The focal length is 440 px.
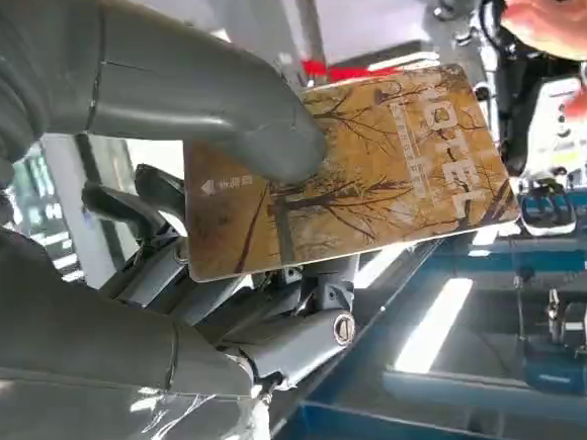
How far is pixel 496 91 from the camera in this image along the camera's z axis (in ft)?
5.71

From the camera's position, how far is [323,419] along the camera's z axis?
225.8 cm

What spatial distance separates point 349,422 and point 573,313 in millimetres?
1183

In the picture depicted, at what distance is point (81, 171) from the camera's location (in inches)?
134.95

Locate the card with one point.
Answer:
(344, 168)

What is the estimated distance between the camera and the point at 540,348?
6.281 feet

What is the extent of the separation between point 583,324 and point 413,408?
1031 millimetres

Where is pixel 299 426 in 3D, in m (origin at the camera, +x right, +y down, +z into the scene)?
(0.030, 1.082, 2.255)

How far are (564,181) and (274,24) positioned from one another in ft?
4.39

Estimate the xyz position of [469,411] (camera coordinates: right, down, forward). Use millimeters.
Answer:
(945, 1031, 2274)

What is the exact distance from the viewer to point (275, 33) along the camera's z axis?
1.29 meters

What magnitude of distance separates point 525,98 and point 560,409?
1.46 meters

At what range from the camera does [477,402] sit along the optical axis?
2.23 m

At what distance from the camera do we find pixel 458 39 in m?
1.71

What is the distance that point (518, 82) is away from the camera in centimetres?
170.9
